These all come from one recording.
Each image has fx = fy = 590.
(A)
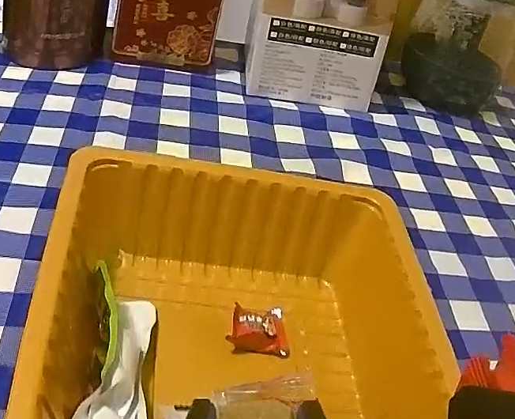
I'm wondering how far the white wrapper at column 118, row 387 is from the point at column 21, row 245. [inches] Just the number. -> 5.8
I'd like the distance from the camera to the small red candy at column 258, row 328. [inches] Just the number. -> 13.5
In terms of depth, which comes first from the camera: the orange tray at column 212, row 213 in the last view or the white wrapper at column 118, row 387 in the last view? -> white wrapper
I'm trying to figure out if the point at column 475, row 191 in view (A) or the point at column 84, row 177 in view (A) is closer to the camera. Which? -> point at column 84, row 177 in view (A)
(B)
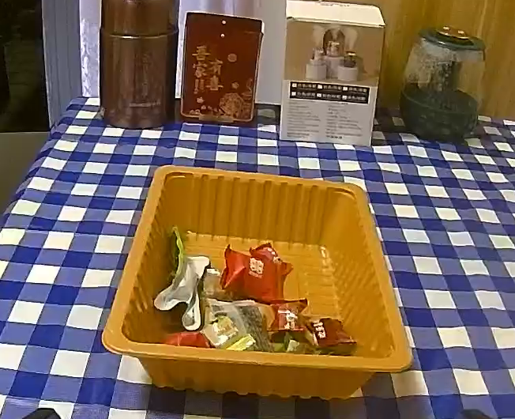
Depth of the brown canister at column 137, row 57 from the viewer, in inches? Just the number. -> 31.6
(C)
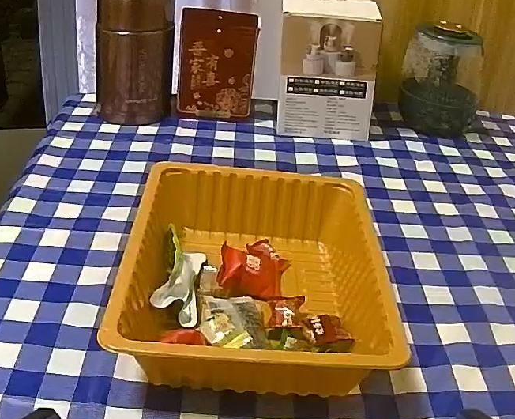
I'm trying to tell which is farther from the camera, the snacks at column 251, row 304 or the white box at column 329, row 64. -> white box
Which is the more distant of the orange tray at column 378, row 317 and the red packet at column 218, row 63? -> red packet
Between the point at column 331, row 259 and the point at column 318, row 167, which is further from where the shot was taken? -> point at column 318, row 167
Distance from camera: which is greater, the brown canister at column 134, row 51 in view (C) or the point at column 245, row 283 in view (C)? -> brown canister at column 134, row 51 in view (C)
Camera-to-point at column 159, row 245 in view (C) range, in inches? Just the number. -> 21.0
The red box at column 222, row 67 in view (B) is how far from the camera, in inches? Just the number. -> 32.8
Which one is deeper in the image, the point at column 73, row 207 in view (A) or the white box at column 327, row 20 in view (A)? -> white box at column 327, row 20 in view (A)
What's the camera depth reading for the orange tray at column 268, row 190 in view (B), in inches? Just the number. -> 24.2
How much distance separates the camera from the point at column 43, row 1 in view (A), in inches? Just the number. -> 21.1
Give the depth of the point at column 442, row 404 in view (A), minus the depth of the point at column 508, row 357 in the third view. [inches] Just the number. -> -8.1
